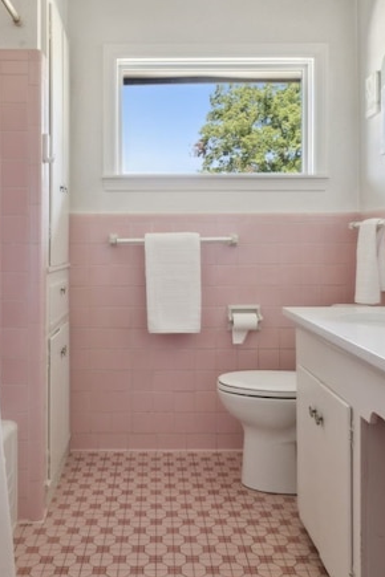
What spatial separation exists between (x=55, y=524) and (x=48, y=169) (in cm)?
133

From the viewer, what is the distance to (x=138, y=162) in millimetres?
2992

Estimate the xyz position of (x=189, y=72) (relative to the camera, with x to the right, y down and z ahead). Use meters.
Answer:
(-0.02, -1.11, 2.98)

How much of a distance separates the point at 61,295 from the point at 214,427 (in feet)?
3.27

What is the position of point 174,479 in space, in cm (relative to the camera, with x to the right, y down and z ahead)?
(-9, 82, 266)

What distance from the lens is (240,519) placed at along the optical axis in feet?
7.54

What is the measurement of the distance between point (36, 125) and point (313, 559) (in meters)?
1.75

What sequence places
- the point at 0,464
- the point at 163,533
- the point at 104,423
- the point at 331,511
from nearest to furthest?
1. the point at 0,464
2. the point at 331,511
3. the point at 163,533
4. the point at 104,423

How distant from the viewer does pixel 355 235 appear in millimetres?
2959

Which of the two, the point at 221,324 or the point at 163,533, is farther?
the point at 221,324

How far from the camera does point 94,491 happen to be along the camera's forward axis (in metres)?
2.51

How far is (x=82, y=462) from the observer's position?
2817 mm

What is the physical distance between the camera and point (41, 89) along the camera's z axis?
83.7 inches

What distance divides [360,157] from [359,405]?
175cm

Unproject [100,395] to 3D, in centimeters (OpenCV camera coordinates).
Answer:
(-45, 51, 292)

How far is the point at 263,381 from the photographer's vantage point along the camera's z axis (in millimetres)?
2556

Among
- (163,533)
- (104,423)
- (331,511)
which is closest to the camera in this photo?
(331,511)

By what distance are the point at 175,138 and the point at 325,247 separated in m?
0.93

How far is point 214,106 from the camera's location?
3.03 meters

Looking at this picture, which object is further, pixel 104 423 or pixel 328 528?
pixel 104 423

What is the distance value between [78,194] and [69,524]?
1.49m

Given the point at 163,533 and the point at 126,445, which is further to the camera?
the point at 126,445

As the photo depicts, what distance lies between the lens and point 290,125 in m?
3.06
